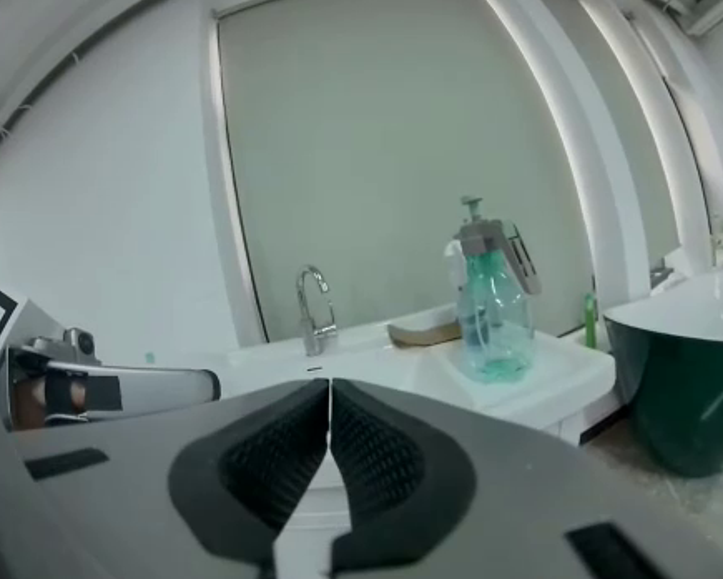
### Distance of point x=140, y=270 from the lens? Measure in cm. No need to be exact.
74 cm

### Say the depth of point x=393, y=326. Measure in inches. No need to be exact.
30 in

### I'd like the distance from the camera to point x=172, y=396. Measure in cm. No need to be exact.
12 cm

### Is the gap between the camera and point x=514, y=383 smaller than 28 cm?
no

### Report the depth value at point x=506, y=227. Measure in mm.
329 mm

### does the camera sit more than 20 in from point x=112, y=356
yes

